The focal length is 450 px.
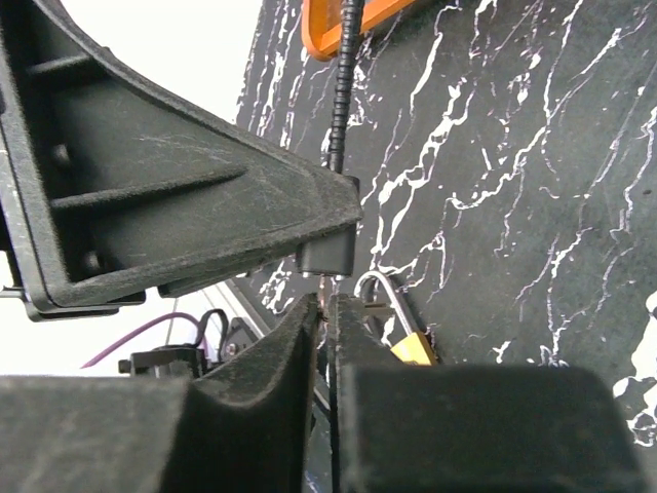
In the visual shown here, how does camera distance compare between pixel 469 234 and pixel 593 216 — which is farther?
pixel 469 234

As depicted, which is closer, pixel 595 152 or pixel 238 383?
pixel 238 383

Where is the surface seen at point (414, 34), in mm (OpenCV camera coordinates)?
(71, -175, 365)

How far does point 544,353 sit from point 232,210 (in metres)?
0.213

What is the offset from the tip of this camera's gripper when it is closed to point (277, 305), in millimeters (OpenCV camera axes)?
(-54, 47, 352)

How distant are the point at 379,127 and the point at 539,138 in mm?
151

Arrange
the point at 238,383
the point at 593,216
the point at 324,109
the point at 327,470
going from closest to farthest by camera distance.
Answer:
the point at 238,383, the point at 593,216, the point at 327,470, the point at 324,109

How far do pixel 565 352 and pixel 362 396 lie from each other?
25.4 centimetres

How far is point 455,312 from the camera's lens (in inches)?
12.13

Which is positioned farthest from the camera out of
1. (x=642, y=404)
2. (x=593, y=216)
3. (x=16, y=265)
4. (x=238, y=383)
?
(x=593, y=216)

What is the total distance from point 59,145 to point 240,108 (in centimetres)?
53.3

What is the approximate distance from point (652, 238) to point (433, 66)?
0.667 ft

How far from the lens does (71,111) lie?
12.4 cm

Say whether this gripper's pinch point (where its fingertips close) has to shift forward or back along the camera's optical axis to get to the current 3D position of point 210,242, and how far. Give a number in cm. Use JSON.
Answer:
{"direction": "back", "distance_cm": 2.5}

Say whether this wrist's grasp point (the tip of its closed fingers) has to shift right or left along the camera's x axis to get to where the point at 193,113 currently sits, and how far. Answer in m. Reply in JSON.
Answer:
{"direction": "left", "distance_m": 0.035}

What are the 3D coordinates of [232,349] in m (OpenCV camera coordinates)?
(-0.117, 0.127, 0.550)

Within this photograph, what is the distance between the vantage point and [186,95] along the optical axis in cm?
63.9

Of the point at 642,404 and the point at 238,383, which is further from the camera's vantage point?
the point at 642,404

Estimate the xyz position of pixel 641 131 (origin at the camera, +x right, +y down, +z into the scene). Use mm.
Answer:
(163, -60, 225)

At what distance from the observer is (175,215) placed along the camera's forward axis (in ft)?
0.408

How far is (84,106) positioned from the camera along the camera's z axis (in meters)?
0.125

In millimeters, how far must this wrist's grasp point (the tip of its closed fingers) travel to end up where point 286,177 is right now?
45

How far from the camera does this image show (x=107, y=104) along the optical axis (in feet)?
0.413

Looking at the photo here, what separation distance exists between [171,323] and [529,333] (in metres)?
0.626

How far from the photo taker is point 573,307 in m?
0.244

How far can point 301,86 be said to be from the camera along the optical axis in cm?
49.9

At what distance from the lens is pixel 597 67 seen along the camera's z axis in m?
0.244
